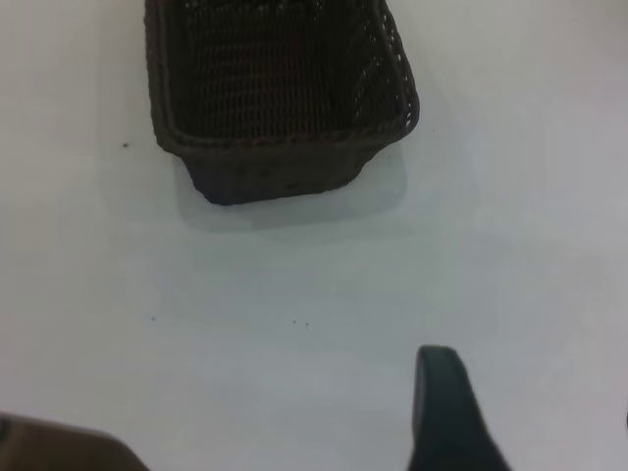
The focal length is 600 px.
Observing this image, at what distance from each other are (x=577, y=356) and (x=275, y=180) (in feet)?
0.875

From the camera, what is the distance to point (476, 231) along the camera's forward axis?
50.9cm

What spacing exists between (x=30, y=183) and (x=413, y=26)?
1.352ft

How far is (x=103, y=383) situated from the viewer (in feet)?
1.404

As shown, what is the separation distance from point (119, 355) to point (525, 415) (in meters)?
0.296

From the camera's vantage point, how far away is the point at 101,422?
414 mm

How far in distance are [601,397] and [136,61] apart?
1.656 feet

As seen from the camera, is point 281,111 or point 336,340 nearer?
point 336,340

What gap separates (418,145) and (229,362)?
0.873 feet

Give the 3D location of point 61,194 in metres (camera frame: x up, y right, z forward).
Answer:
(0.039, -0.209, 0.508)

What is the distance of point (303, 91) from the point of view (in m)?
0.572

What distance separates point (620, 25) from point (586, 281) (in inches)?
13.29

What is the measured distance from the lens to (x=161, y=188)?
51.6cm

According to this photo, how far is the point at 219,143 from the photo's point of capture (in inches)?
16.00

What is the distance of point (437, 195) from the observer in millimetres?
526

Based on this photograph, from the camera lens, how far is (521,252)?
1.641 feet

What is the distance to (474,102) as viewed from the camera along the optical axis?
586 millimetres

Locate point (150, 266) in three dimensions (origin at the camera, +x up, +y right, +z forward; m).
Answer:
(-0.021, -0.126, 0.477)

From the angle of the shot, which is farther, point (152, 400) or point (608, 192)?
point (608, 192)

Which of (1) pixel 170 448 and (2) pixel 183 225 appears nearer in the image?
(1) pixel 170 448

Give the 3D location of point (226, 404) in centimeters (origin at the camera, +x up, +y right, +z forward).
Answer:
(-11.6, -5.8, 42.4)
